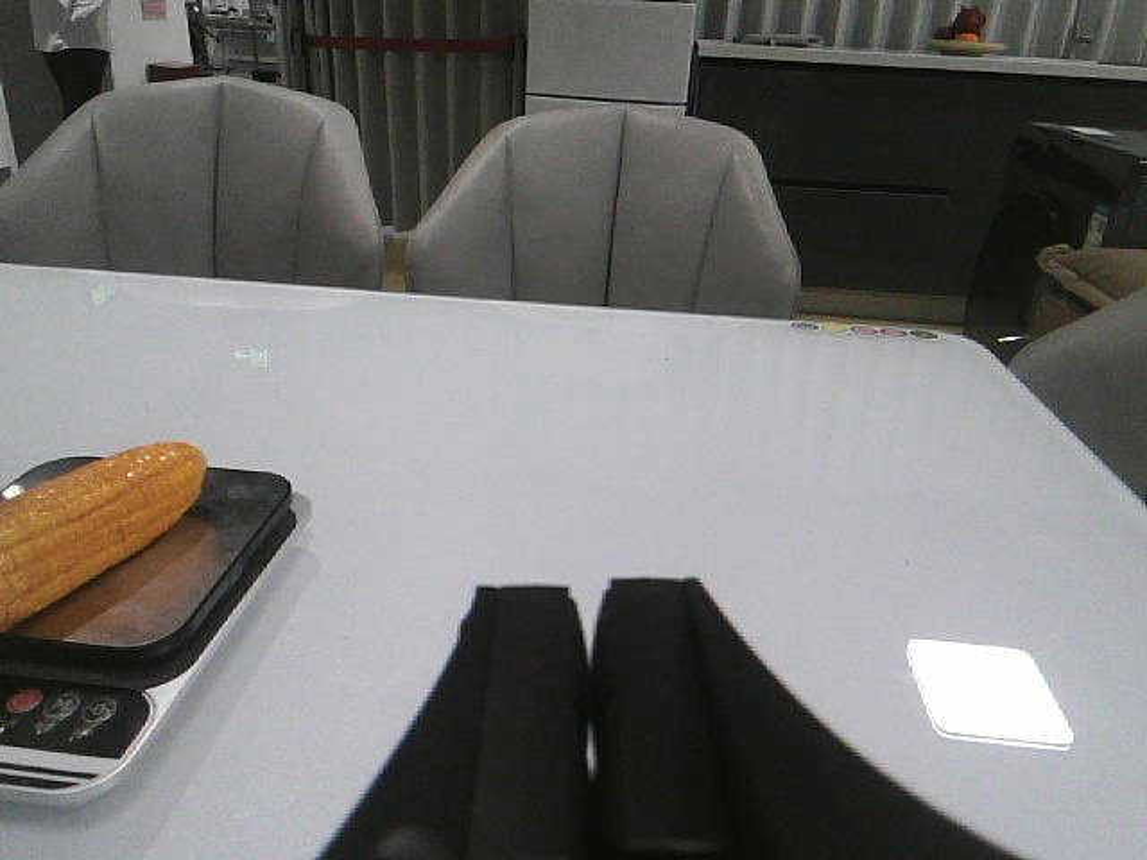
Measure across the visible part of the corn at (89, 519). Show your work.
True size ≈ 4.2 cm
Endpoints: (63, 476), (115, 563)
Size in the image = √((115 − 63)² + (563 − 476)²) = 101 px
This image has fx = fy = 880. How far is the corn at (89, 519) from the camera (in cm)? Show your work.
Distance from the camera = focal length × true size / size in the image = 880 × 4.2 / 101 = 36.6 cm
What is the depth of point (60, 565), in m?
0.35
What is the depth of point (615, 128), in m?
1.15
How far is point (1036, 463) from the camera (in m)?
0.60
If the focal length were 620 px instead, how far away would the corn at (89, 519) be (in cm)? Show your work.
Distance from the camera = focal length × true size / size in the image = 620 × 4.2 / 101 = 25.8 cm
